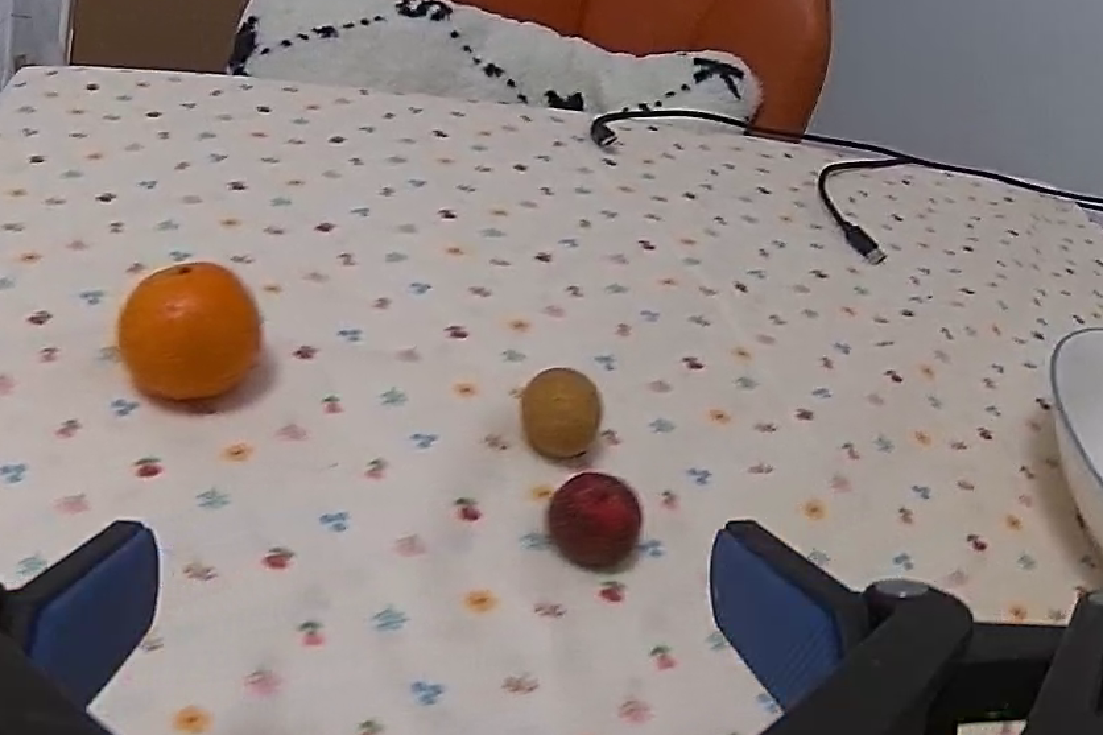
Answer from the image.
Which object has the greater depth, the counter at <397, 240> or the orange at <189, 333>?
The counter
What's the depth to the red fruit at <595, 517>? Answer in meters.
0.251 m
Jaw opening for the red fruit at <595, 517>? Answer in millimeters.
26 mm
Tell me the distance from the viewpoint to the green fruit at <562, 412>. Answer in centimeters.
28.7 cm
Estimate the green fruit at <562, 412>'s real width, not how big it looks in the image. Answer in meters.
0.025 m
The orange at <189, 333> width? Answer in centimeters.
4.4 cm
